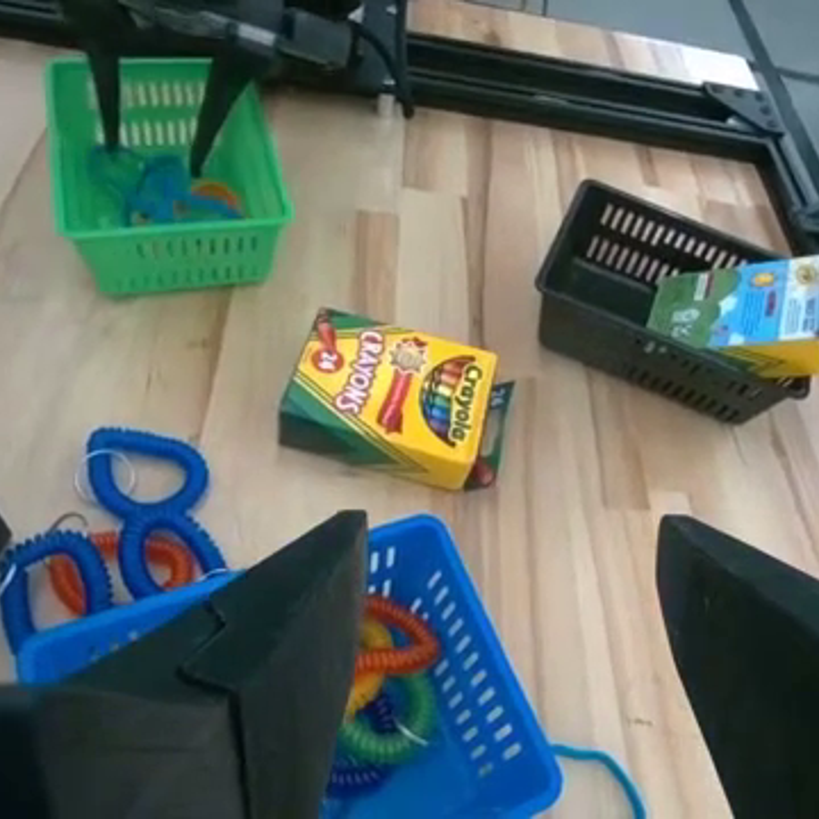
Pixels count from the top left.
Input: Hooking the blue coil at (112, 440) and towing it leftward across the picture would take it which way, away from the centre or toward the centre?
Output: Away from the centre
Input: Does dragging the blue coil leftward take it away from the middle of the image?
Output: Yes
